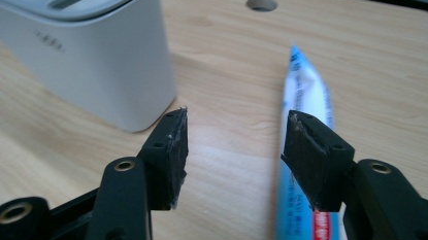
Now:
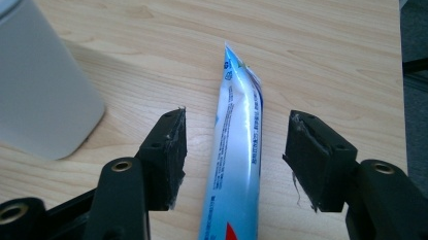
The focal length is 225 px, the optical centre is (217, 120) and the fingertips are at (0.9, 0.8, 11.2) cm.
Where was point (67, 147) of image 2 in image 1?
[143, 123]
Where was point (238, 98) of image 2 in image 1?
[308, 84]
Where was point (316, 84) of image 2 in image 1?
[369, 86]
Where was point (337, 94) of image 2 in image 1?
[391, 95]
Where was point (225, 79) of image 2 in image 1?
[291, 71]
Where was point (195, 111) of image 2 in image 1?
[258, 102]
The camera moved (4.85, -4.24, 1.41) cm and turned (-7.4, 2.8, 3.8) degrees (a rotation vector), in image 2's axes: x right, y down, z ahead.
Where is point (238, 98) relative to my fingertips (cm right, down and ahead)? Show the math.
Same point in image 1: (308, 84)
Lens distortion: small
Corrected for the turn = (308, 84) rotated by (7.4, -2.8, -3.8) degrees = (294, 49)
Disparity in x = 294 - 238 = 56 px
Pixels from centre = 294 - 217 = 77 px
Depth = (focal length * move right - pixels from centre * move ahead) / disparity = (225 * 4.85 - 77 * 1.41) / 56 = (1091.25 - 108.57) / 56 = 982.68 / 56 = 17.5 cm
Right of the camera = (x - centre x) * depth / focal length = (238 - 217) * 17.5 / 225 = 1.6 cm
Down from the camera = (y - centre y) * depth / focal length = (98 - 120) * 17.5 / 225 = -1.7 cm
Offset = (right, down, depth) - fingertips = (1.6, -1.7, 17.5) - (0.9, 0.8, 11.2) = (0.7, -2.5, 6.3) cm
Between the fingers? no
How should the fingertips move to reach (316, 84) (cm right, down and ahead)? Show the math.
Same point in image 1: (369, 86)
Lens distortion: small
Corrected for the turn = (369, 86) rotated by (7.4, -2.8, -3.8) degrees = (354, 47)
Disparity in x = 354 - 316 = 38 px
Pixels from centre = 354 - 217 = 137 px
Depth = (focal length * move right - pixels from centre * move ahead) / disparity = (225 * 4.85 - 137 * 1.41) / 38 = (1091.25 - 193.17) / 38 = 898.08 / 38 = 23.6 cm
Right of the camera = (x - centre x) * depth / focal length = (316 - 217) * 23.6 / 225 = 10.4 cm
Down from the camera = (y - centre y) * depth / focal length = (84 - 120) * 23.6 / 225 = -3.8 cm
Offset = (right, down, depth) - fingertips = (10.4, -3.8, 23.6) - (0.9, 0.8, 11.2) = (9.5, -4.6, 12.4) cm
Between the fingers? no
